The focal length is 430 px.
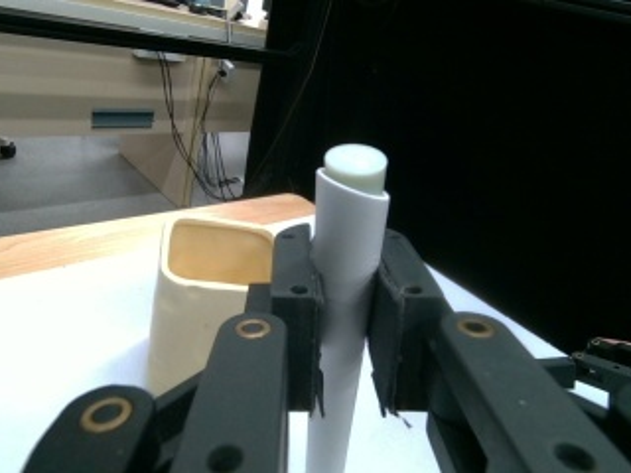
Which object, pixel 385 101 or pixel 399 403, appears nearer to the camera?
pixel 399 403

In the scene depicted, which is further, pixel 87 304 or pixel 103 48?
pixel 103 48

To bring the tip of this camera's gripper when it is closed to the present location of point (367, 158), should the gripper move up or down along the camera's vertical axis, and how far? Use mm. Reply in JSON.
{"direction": "up", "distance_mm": 23}

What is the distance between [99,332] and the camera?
0.329m

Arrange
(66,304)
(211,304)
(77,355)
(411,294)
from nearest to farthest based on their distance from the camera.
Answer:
(411,294) < (211,304) < (77,355) < (66,304)

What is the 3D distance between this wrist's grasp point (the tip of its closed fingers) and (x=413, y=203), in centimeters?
137.8

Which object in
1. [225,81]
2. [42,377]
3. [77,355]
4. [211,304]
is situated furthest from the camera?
[225,81]

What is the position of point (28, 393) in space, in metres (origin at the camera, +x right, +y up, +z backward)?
(-0.189, -0.103, -0.270)

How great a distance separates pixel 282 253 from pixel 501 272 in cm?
129.8

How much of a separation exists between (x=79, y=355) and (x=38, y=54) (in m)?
1.191

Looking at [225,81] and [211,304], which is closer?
[211,304]

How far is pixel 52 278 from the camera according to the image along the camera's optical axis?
0.362 m

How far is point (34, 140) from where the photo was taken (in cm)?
192.7

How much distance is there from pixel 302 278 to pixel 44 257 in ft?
1.383

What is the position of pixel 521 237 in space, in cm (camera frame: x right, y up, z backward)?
(56.6, -0.3, -120.7)

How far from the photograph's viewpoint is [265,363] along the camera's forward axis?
62 mm

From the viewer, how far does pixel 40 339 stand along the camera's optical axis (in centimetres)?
30.7

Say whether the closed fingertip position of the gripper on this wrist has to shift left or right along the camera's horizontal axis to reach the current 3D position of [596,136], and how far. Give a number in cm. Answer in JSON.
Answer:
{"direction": "right", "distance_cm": 65.4}

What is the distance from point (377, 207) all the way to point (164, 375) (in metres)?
0.241

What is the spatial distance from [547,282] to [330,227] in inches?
49.83

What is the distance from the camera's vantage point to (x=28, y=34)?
0.834 meters

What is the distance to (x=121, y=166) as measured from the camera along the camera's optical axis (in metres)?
1.948

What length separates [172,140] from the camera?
1.671 m

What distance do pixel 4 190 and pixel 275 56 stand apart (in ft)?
3.686

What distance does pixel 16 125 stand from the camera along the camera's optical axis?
1197 mm

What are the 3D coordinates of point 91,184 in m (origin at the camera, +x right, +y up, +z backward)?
(-0.938, 0.219, -1.739)

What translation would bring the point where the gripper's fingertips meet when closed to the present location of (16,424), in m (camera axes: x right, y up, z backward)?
(-0.187, -0.108, -0.137)
